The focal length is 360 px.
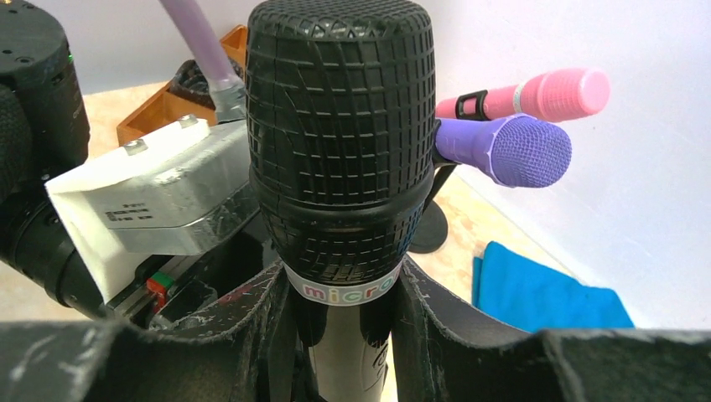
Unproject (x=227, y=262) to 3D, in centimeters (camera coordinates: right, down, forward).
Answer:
(-5.7, 2.6, 16.1)

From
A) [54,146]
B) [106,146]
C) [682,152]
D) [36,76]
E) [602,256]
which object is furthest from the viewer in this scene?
[602,256]

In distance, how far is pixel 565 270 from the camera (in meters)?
0.591

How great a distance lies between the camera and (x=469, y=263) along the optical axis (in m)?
0.502

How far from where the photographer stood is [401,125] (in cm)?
7.4

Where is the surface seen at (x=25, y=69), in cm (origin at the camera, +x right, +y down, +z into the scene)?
(-10.7, -4.3, 11.6)

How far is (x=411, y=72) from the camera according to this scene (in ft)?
0.228

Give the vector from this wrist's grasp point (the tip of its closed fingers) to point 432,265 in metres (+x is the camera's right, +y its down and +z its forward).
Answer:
(0.104, 0.061, 0.326)

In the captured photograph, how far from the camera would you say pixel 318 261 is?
0.090 metres

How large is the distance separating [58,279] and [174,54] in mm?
538

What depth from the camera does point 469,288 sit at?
474 mm

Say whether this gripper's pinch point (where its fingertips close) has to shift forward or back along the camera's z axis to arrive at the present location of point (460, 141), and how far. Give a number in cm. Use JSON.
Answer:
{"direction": "forward", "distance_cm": 13.4}

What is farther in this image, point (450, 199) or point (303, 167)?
point (450, 199)

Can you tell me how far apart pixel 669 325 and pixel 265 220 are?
715 millimetres

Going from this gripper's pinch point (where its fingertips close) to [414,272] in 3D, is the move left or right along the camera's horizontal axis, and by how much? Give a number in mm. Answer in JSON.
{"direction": "right", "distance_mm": 22}

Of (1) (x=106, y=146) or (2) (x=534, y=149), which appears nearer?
(2) (x=534, y=149)

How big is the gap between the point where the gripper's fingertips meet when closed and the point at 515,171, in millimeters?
141

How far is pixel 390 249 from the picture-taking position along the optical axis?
0.092 metres

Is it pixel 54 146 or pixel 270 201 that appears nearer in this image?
pixel 270 201

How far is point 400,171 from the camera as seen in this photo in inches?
3.12

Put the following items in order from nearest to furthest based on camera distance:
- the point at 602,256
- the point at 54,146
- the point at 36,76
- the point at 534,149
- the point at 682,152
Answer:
the point at 36,76
the point at 54,146
the point at 534,149
the point at 682,152
the point at 602,256

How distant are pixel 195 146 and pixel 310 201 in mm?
45

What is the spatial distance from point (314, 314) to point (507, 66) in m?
0.576

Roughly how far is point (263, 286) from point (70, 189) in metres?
0.057

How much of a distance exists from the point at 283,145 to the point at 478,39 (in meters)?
0.598

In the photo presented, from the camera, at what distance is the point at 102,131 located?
435 millimetres

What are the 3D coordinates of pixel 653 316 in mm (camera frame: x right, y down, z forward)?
(472, 180, 567)
